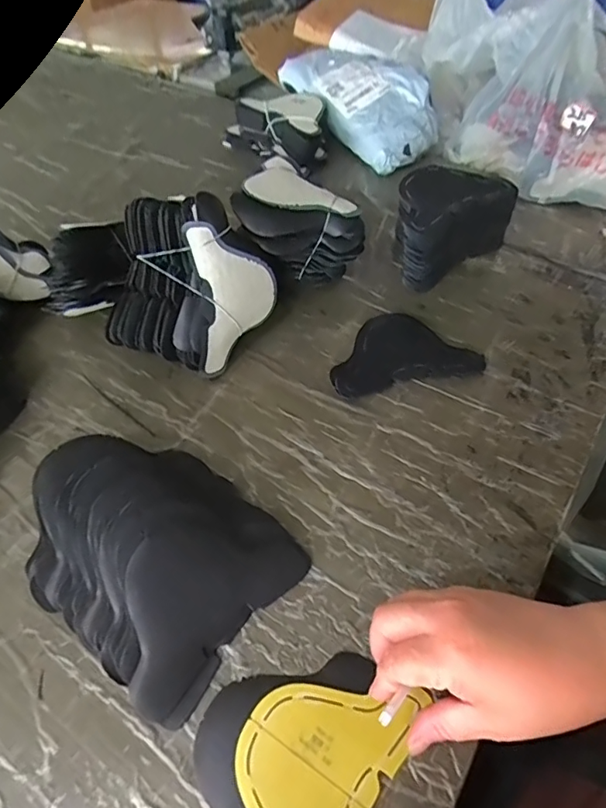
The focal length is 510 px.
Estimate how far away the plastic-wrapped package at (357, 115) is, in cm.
73.5
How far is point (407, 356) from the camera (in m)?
0.485
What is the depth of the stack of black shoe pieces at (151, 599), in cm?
36.5
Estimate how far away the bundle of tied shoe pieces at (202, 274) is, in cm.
48.7
